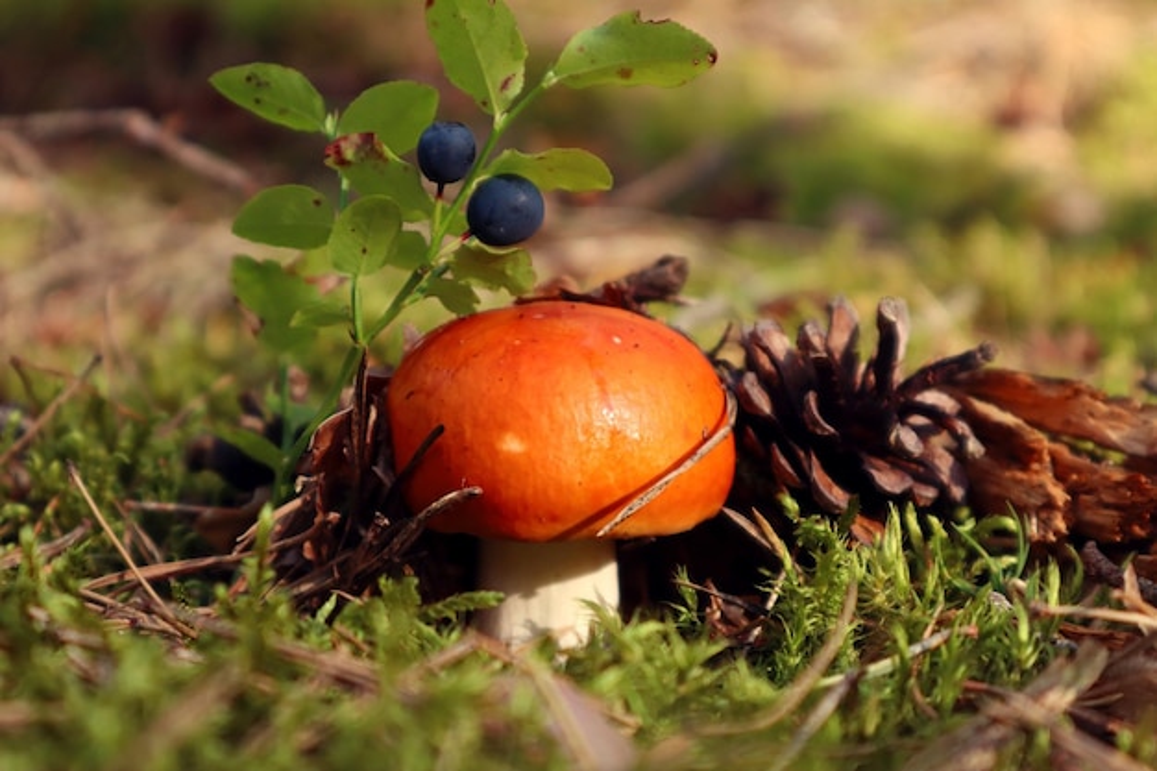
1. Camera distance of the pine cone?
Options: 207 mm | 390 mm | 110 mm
207 mm
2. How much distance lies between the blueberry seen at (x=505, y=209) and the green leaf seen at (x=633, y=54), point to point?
22 mm.
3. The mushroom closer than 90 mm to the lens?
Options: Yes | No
No
